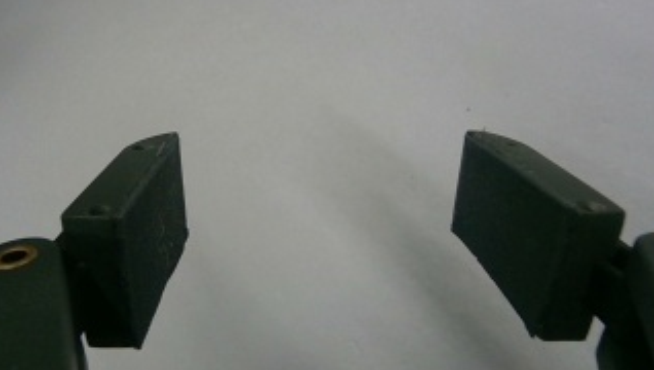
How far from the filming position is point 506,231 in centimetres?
9.0

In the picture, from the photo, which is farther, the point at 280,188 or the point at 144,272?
the point at 280,188

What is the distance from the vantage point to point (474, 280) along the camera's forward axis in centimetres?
13.7

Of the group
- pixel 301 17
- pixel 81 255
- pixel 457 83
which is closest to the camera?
pixel 81 255

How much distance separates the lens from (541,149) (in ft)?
0.483

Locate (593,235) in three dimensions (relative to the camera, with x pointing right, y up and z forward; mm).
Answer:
(42, -8, 74)

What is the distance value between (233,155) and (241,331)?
6.9 centimetres

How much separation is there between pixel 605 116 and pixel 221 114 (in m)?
0.141

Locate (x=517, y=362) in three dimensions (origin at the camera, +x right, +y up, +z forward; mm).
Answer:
(51, -48, 126)

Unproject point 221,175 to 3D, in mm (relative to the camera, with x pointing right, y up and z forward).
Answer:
(-43, 4, 178)

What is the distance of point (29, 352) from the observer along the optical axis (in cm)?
5.0

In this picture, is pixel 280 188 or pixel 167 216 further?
pixel 280 188

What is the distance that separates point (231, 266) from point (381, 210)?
57mm

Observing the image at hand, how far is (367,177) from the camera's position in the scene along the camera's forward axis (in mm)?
160

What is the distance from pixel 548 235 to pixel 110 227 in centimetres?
7.1

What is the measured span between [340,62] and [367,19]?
2.3cm

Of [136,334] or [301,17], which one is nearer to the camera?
[136,334]

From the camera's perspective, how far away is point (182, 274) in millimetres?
165

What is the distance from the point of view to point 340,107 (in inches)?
6.91

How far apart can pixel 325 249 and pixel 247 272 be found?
0.097ft

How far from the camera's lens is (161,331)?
158 mm

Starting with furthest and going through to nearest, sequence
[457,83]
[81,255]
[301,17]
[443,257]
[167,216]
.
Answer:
[301,17], [457,83], [443,257], [167,216], [81,255]

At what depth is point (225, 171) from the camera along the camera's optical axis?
178 millimetres
